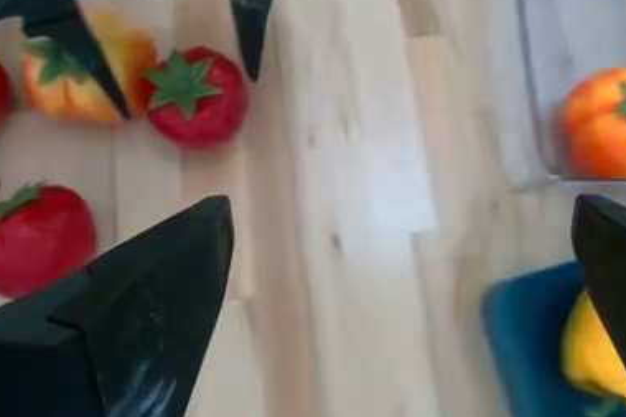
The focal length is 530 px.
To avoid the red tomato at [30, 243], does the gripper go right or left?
right

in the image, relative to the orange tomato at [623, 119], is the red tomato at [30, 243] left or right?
left

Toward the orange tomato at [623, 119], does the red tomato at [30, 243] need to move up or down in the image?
up

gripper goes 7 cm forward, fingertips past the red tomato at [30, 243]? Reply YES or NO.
NO.

